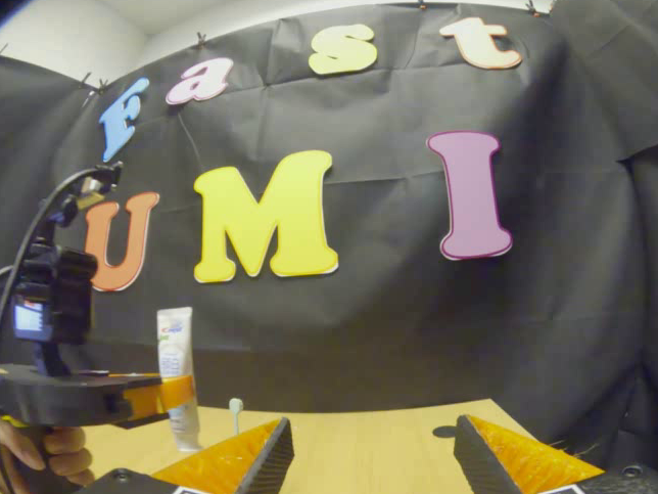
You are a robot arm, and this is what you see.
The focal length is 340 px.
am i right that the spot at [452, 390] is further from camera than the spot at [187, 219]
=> no
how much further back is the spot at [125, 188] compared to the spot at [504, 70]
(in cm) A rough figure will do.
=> 17 cm.
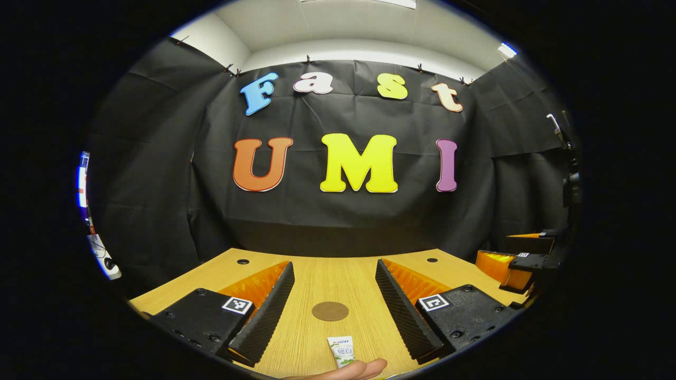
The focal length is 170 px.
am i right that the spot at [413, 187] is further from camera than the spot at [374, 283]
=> yes
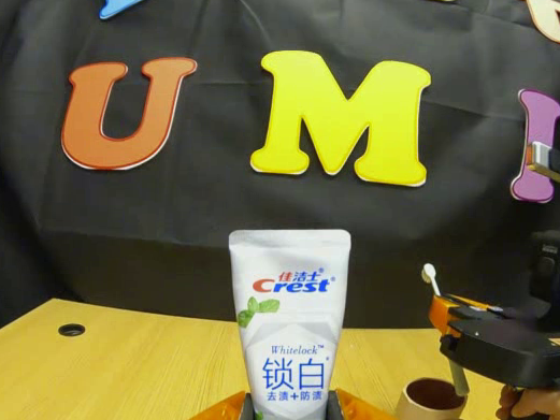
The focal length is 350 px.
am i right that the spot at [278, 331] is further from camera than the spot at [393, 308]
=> no
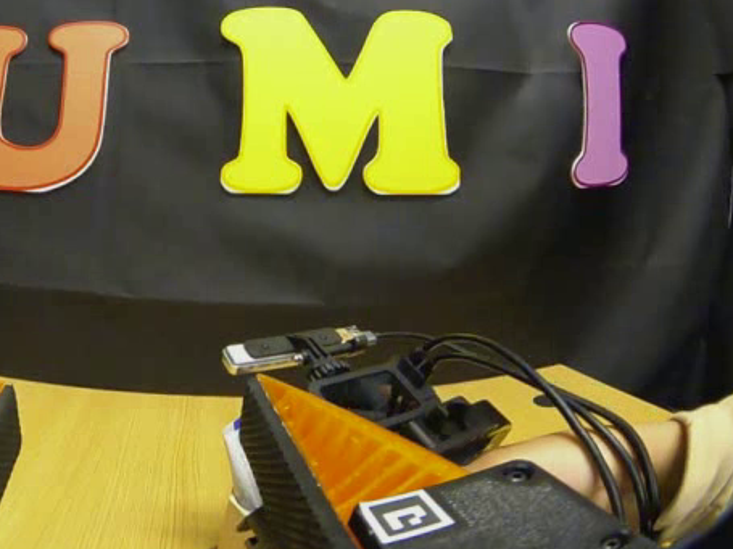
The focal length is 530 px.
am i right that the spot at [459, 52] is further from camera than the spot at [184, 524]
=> yes
